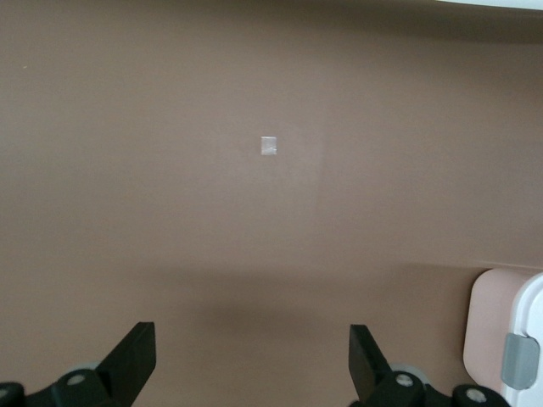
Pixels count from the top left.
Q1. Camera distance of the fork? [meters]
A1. Not in frame

